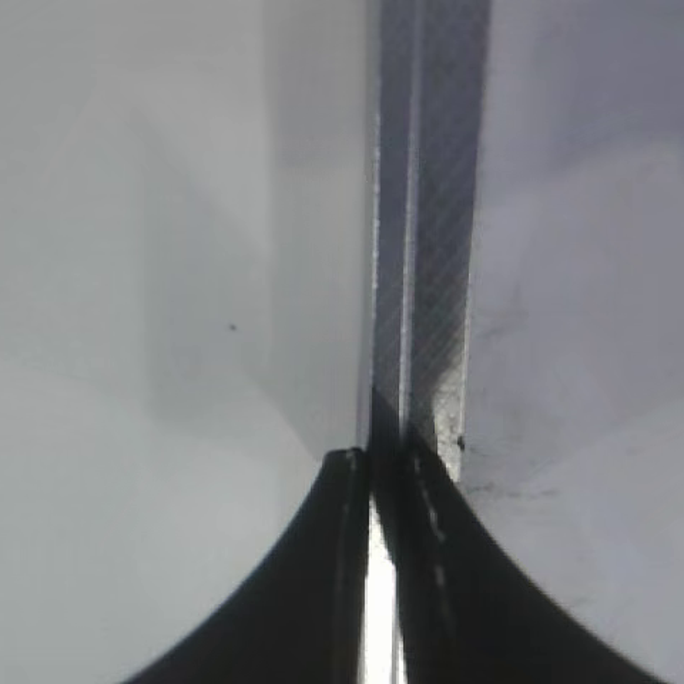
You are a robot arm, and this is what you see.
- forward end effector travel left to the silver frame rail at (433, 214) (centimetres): 0.9
